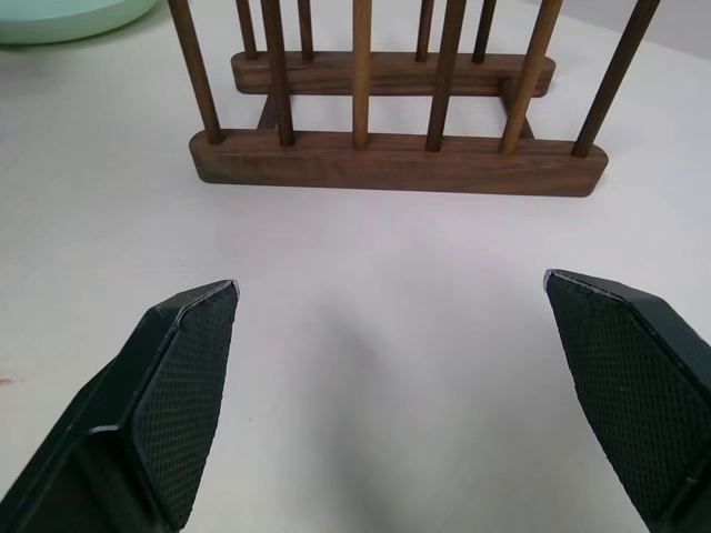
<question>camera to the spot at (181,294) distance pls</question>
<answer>8.5 cm</answer>
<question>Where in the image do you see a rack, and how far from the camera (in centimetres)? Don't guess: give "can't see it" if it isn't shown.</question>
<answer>(393,162), 20.9 cm</answer>
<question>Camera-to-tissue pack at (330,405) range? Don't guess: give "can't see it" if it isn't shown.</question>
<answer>can't see it</answer>
